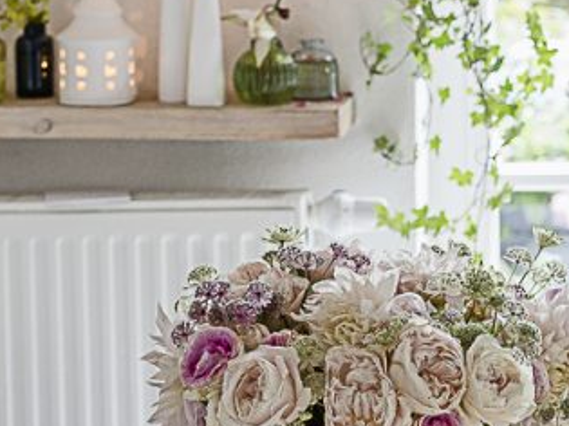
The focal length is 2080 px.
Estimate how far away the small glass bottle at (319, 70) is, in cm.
311.9
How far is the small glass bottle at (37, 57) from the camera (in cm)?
315.8
